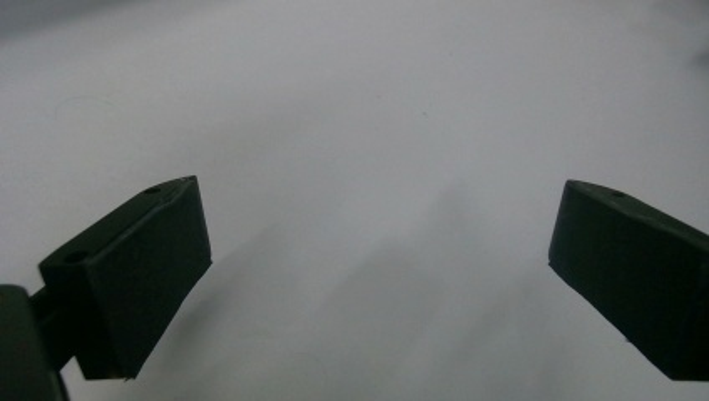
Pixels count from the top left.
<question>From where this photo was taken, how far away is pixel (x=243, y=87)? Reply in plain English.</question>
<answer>It's 14.8 centimetres away.</answer>
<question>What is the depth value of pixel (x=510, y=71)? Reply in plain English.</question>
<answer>17.8 centimetres from the camera.</answer>
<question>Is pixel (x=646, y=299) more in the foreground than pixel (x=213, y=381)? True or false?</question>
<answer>true</answer>
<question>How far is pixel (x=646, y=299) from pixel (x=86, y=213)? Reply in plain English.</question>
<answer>approx 15.0 centimetres</answer>
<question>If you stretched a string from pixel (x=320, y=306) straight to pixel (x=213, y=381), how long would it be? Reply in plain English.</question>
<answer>approx 3.5 centimetres</answer>
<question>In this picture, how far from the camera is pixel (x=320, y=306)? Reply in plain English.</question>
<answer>It's about 11.2 centimetres away.</answer>
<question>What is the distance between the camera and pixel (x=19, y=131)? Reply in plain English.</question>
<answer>Close to 12.4 centimetres.</answer>
